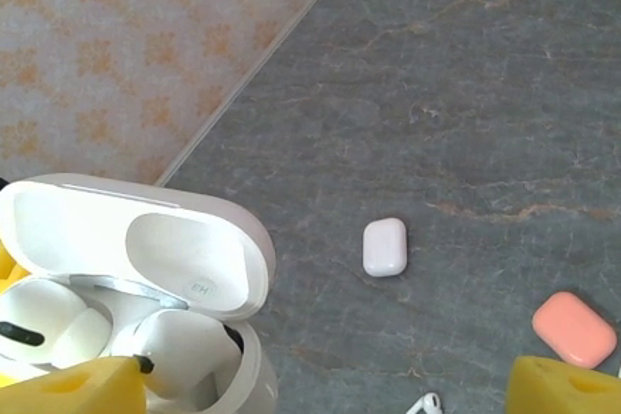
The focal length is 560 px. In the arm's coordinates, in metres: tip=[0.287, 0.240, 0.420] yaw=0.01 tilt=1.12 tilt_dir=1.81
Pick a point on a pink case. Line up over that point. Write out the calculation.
Pink case: pixel (573, 328)
Spot straight below the gripper: below the image
Error right in the image ≈ 0.034 m
Error up in the image ≈ 0.127 m
Image right, in the arm's axes = (cos(yaw), sin(yaw)) = (cos(0.01), sin(0.01)) = (1.000, 0.010)
Image up, in the arm's axes = (-sin(yaw), cos(yaw)) = (-0.010, 1.000)
Move = error right × image right + error up × image up = 0.034 × (1.000, 0.010) + 0.127 × (-0.010, 1.000) = (0.033, 0.127) m
Goal = tip + move = (0.287, 0.240) + (0.033, 0.127) = (0.320, 0.367) m
Distance to move = √(0.033² + 0.127²) = 0.131 m
Lined up already (within 0.02 m)? 0.131 ≥ 0.02, so no
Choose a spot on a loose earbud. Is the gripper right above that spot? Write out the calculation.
Loose earbud: pixel (427, 407)
Spot straight below the gripper: below the image
Error right in the image ≈ -0.093 m
Error up in the image ≈ 0.082 m
Image right, in the arm's axes = (cos(yaw), sin(yaw)) = (cos(0.01), sin(0.01)) = (1.000, 0.010)
Image up, in the arm's axes = (-sin(yaw), cos(yaw)) = (-0.010, 1.000)
Move = error right × image right + error up × image up = -0.093 × (1.000, 0.010) + 0.082 × (-0.010, 1.000) = (-0.094, 0.081) m
Goal = tip + move = (0.287, 0.240) + (-0.094, 0.081) = (0.193, 0.321) m
Distance to move = √((-0.094)² + 0.081²) = 0.124 m
Lined up (within 0.02 m)? 0.124 ≥ 0.02, so no
